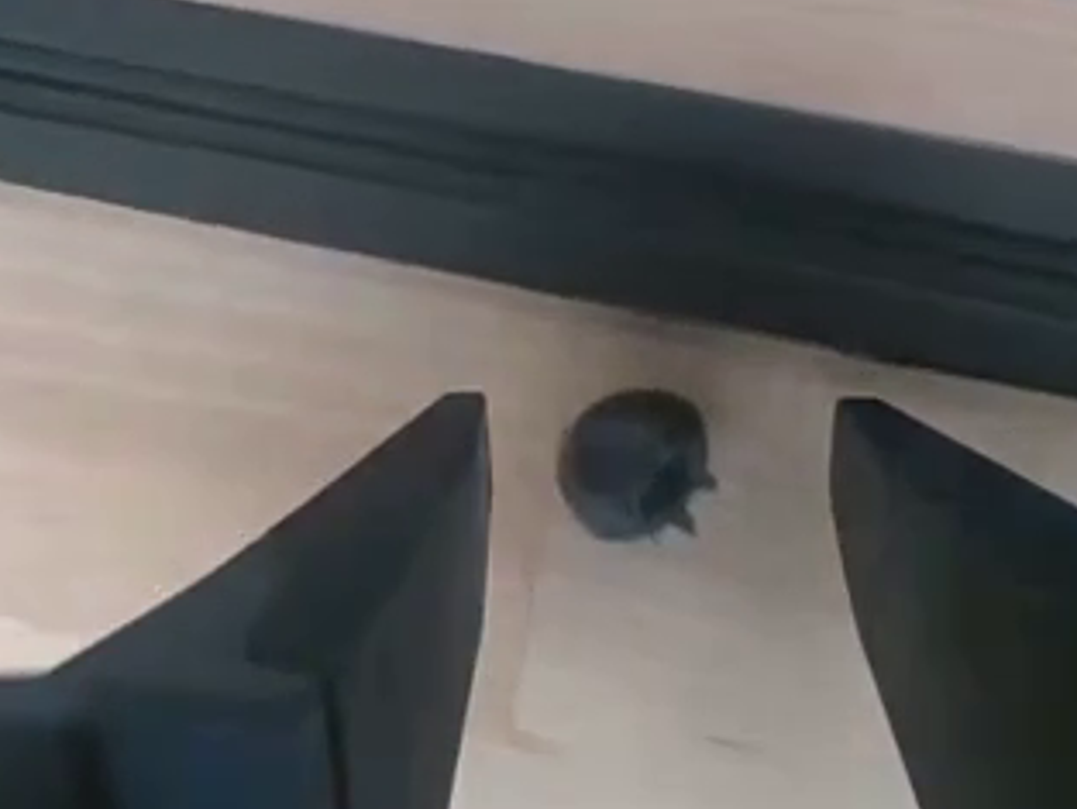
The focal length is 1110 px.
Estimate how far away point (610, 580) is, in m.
0.118
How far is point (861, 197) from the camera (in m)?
0.105
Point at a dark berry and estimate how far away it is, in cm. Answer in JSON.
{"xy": [638, 473], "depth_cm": 10.9}
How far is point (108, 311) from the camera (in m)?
0.125
